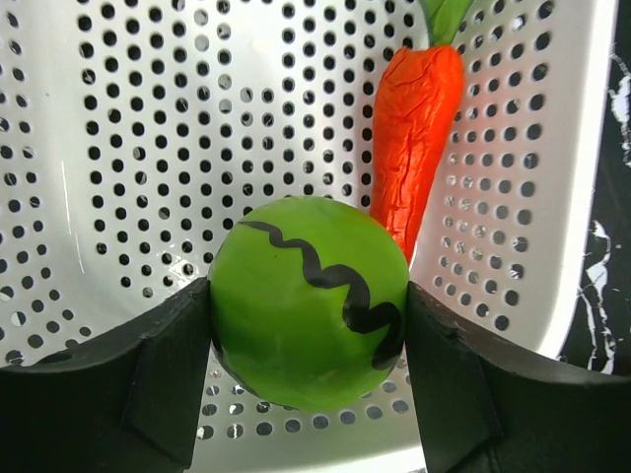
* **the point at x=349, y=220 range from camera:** 0.127 m
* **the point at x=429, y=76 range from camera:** 0.165 m
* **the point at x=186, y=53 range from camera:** 0.186 m
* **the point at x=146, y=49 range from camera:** 0.183 m
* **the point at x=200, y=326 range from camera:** 0.122 m
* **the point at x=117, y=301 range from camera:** 0.195 m
